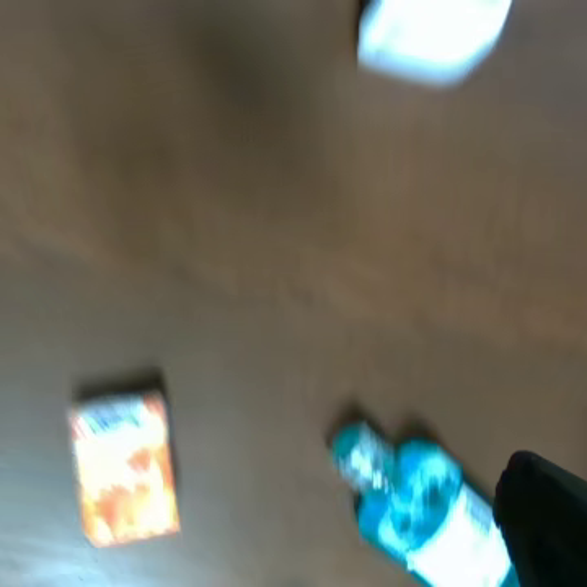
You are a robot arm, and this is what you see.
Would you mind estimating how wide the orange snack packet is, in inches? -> 2.0 inches
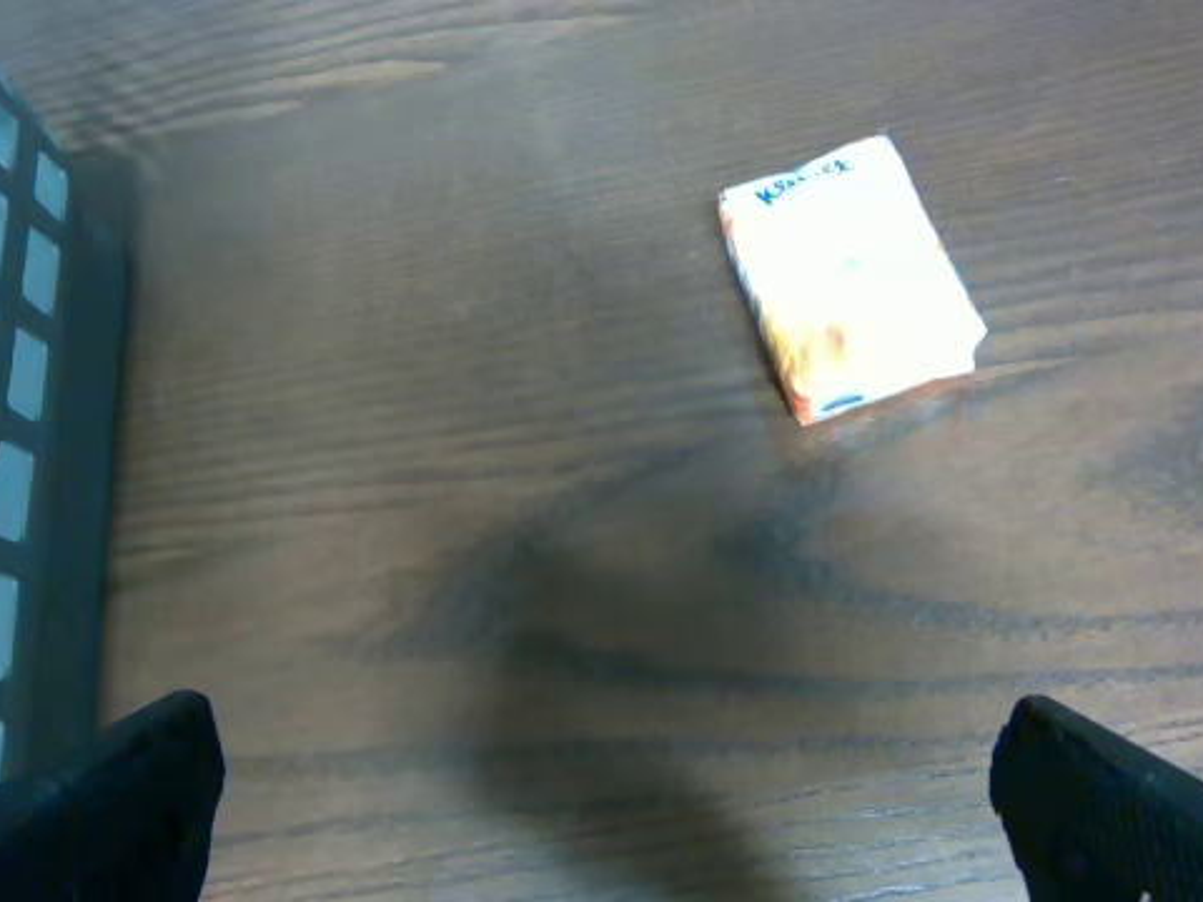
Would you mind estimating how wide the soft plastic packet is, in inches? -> 2.1 inches
